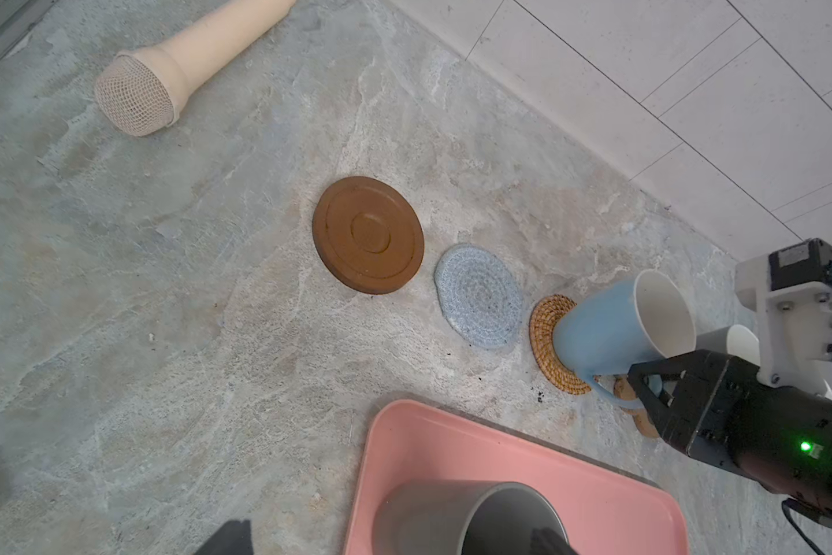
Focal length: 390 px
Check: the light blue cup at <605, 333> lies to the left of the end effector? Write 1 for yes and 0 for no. 0
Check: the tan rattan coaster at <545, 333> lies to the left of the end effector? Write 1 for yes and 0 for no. 0
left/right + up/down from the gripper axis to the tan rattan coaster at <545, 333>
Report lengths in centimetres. right by 16.4 cm; down by 12.1 cm
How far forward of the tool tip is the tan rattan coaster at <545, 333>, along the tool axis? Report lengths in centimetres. approx. 30.2 cm
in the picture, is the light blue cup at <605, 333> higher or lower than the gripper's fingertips higher
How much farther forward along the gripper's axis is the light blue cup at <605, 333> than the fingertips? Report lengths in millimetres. approx. 247 mm
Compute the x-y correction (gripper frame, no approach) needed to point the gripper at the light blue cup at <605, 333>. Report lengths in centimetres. right by 19.5 cm; down by 9.0 cm
